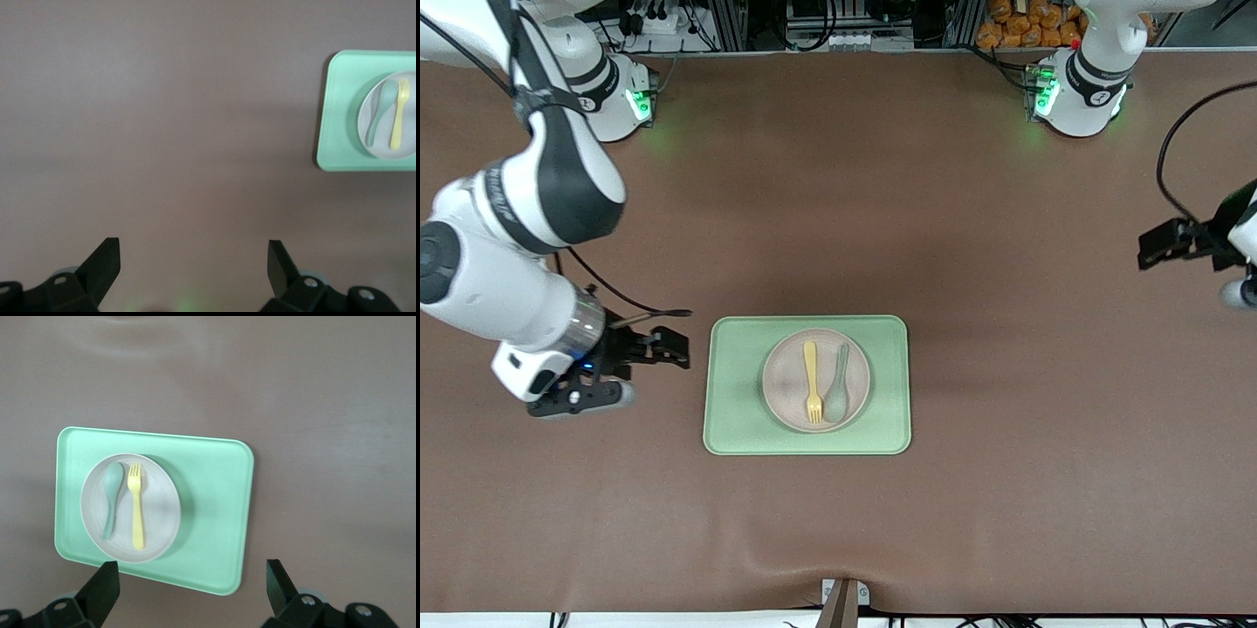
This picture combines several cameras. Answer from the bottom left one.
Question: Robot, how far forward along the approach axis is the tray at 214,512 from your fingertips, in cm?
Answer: 26.1 cm.

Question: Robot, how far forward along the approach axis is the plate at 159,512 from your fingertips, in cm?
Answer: 28.2 cm.

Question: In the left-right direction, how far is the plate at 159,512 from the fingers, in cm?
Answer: 7.6 cm to the left.

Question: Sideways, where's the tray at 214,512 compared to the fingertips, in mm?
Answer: 22 mm to the right.

